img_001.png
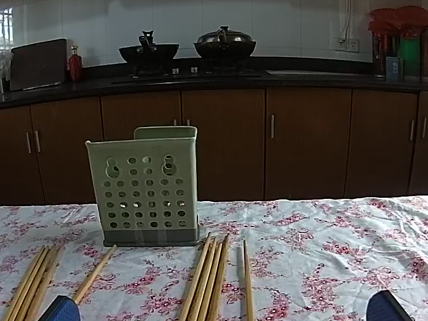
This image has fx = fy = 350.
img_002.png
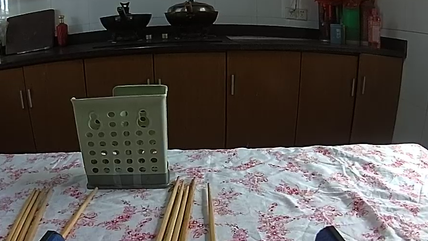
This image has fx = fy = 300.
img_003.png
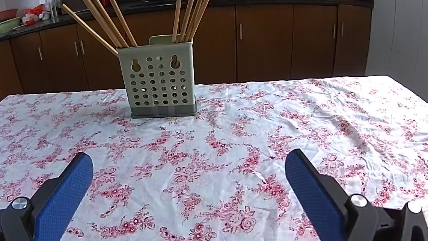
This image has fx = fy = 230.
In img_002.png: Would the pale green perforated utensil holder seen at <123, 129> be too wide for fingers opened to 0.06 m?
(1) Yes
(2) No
(1)
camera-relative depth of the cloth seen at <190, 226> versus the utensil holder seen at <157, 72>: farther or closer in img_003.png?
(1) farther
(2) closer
(2)
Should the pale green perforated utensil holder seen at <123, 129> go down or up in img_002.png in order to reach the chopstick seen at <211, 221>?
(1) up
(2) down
(2)
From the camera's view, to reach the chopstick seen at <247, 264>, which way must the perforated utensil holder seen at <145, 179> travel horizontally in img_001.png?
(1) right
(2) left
(1)
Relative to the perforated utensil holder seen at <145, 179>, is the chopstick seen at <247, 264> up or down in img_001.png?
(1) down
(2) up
(1)
